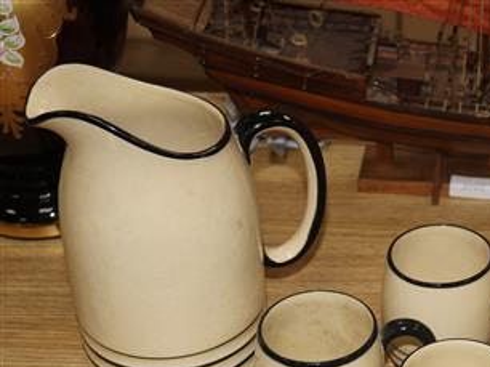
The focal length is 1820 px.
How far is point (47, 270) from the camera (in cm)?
155.4
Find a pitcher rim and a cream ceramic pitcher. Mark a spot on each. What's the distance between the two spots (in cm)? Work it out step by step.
Pitcher rim: pixel (127, 133), depth ~ 127.2 cm
Cream ceramic pitcher: pixel (164, 234), depth ~ 129.3 cm
Gap in the image plane ~ 7.3 cm
Depth gap = 129.3 - 127.2 = 2.1 cm
Total distance = sqrt(gap in the image plane**2 + depth gap**2) = sqrt(7.3**2 + 2.1**2) = 7.6 cm
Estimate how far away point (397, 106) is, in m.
1.67
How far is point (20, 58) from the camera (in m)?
1.47
